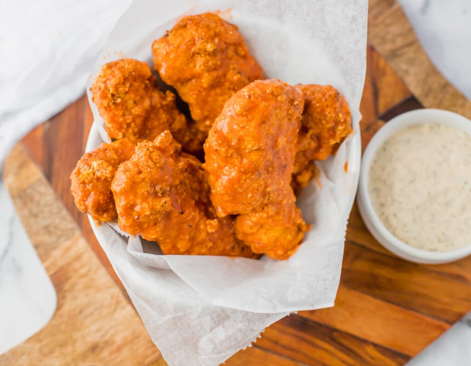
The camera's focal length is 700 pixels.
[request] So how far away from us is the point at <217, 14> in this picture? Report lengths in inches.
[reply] 17.0 in
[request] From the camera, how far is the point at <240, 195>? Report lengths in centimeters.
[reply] 37.4 cm
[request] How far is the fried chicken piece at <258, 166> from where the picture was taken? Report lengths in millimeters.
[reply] 367 mm
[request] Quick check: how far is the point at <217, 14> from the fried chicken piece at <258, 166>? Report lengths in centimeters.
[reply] 11.7 cm
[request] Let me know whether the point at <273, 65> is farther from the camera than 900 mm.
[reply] nope
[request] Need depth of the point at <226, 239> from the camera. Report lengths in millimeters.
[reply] 416 mm
